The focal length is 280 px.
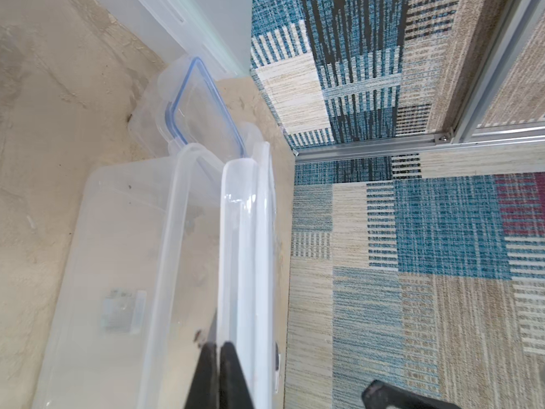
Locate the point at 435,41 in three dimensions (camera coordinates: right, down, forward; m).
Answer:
(0.259, -0.251, 0.507)

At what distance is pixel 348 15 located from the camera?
0.458 meters

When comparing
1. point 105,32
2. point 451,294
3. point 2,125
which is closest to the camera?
point 2,125

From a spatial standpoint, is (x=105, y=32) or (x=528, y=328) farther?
(x=528, y=328)

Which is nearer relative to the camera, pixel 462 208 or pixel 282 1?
pixel 282 1

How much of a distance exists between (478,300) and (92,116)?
2.537 ft

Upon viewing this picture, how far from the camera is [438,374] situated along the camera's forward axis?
2.158 ft

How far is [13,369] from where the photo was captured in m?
0.137

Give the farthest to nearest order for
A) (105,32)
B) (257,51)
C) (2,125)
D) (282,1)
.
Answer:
1. (257,51)
2. (282,1)
3. (105,32)
4. (2,125)

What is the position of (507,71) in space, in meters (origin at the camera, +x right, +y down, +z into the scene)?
(0.364, -0.199, 0.516)

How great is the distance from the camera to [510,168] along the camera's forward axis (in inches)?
28.42

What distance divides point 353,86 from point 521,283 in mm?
495

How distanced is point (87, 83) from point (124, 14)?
0.213 ft

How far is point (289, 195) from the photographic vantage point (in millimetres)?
764

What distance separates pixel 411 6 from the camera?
1.475 feet

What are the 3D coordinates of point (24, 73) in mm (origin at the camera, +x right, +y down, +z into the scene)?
(-155, -77, 146)

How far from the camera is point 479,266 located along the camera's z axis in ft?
2.253

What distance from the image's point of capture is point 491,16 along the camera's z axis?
1.530 ft

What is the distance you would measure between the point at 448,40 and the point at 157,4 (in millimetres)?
495

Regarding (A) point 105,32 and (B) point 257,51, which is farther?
(B) point 257,51

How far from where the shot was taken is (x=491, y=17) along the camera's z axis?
46.8 centimetres

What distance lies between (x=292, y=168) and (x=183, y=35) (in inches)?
23.18

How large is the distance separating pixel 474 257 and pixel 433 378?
254mm
